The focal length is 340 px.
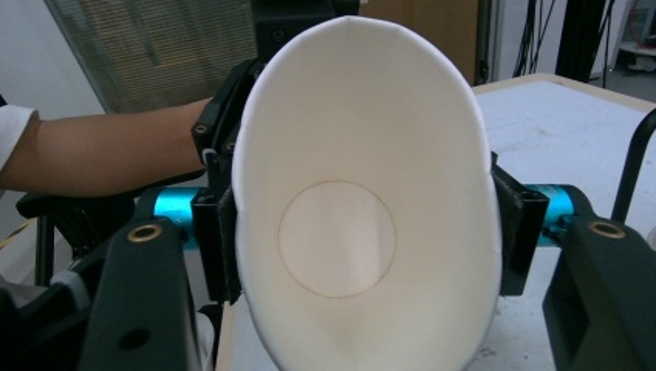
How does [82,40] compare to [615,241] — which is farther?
[82,40]

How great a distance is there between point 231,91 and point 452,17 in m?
1.985

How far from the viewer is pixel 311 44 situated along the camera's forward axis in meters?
0.087

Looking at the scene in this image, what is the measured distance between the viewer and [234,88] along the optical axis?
0.178m

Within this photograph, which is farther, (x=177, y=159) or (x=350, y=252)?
(x=177, y=159)

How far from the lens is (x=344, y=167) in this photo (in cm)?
13.4

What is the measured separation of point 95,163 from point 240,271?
32.3cm

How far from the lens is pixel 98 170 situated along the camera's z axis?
32.8cm

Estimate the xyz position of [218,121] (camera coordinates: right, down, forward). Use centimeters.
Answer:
(-5.3, -3.1, 16.3)

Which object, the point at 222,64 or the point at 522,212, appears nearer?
the point at 522,212

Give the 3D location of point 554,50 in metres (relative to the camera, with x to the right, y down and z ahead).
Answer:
(0.869, -0.517, 1.277)

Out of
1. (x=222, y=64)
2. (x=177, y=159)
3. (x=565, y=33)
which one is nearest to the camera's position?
(x=177, y=159)

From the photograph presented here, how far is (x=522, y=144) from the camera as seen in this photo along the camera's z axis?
1.316 feet

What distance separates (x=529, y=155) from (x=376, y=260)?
331mm

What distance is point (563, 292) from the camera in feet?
0.244

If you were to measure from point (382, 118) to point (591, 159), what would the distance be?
354 millimetres

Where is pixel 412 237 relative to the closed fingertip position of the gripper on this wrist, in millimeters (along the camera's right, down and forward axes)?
(21, 12, 8)

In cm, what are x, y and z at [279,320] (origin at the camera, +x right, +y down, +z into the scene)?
(-1.2, 3.3, 8.2)

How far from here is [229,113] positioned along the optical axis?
169 mm

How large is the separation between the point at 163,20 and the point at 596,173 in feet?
7.208

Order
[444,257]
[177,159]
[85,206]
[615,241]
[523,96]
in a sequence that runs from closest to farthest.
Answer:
[615,241] → [444,257] → [177,159] → [85,206] → [523,96]

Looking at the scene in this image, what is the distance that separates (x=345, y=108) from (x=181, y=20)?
2217 mm

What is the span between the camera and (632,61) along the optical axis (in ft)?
6.306

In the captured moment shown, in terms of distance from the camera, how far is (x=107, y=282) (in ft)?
0.197

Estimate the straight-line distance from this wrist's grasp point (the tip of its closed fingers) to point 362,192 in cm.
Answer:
2.5

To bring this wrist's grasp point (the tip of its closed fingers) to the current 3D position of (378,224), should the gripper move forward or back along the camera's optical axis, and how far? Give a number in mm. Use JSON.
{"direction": "forward", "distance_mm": 22}

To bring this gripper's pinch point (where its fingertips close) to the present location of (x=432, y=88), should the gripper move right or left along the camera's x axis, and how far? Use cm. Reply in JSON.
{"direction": "right", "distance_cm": 2.0}
